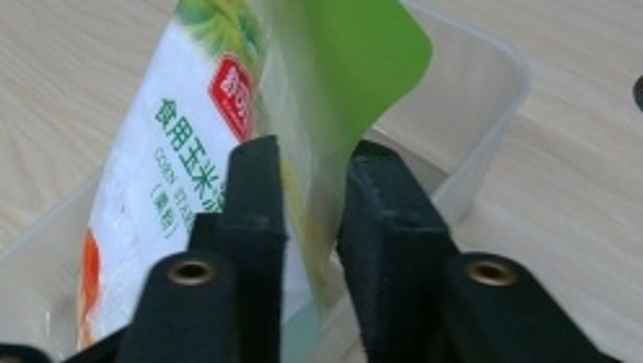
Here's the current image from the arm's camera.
how far between the tub near 475,84 and point 579,6
Tell me briefly. Answer: Around 0.170 m.
What distance is point 460,213 from the camera at? Tell me briefly. Answer: It's roughly 0.286 m from the lens.
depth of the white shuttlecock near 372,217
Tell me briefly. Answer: No white shuttlecock in view, so I can't say.
What's the camera's distance to point 55,185? Tell me briefly. Answer: Its depth is about 0.328 m.
